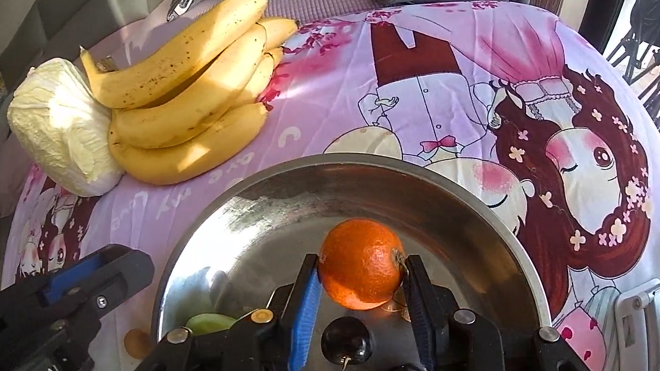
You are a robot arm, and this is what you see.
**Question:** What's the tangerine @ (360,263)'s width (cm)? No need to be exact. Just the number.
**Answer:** 3

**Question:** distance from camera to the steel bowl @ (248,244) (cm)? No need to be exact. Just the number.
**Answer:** 18

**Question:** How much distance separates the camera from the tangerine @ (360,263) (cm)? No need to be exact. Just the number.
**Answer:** 10

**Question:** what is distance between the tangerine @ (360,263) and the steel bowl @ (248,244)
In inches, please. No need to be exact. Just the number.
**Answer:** 4

